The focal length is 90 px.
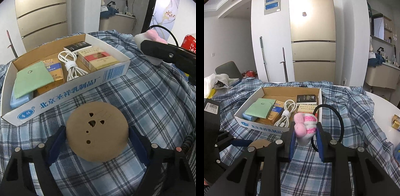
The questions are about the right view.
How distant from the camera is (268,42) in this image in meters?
1.410

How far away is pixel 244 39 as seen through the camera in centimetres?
232.2

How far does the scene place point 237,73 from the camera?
37.44 inches

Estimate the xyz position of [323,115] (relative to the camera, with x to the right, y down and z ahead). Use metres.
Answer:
(0.065, 0.053, 0.270)

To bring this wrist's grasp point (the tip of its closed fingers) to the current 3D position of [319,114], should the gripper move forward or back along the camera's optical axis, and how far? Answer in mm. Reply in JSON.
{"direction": "forward", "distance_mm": 96}

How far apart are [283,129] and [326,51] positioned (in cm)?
103.2

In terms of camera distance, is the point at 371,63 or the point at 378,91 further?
the point at 378,91

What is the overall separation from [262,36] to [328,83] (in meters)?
1.659

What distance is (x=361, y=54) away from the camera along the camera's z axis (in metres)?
0.943

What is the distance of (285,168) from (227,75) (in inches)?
27.50

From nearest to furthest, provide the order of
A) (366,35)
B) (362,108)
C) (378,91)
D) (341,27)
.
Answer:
(362,108) → (366,35) → (341,27) → (378,91)

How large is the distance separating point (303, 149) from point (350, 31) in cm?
142.6

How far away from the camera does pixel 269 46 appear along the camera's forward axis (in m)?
1.452

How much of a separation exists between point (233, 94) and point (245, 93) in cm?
7.5

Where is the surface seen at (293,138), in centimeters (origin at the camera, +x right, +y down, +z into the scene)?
(-0.8, 4.1, 8.6)

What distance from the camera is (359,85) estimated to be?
3.900ft

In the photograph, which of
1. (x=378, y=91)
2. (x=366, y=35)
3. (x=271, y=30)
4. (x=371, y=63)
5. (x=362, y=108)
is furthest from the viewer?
(x=378, y=91)

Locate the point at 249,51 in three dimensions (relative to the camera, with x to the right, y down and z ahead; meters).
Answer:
(-1.977, -1.744, 2.720)

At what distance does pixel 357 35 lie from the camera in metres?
0.816

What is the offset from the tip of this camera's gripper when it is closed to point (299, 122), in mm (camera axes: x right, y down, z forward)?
(-8, -12, -26)

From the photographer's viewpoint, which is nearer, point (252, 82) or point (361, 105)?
point (361, 105)

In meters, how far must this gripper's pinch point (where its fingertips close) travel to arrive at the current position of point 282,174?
0.115

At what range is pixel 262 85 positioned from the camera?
18.17 inches

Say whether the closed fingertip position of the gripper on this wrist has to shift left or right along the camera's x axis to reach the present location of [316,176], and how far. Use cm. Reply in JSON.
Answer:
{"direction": "right", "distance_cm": 2.0}

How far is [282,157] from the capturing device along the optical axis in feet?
0.200

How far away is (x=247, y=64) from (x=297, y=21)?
2827 mm

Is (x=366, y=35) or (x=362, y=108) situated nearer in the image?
(x=362, y=108)
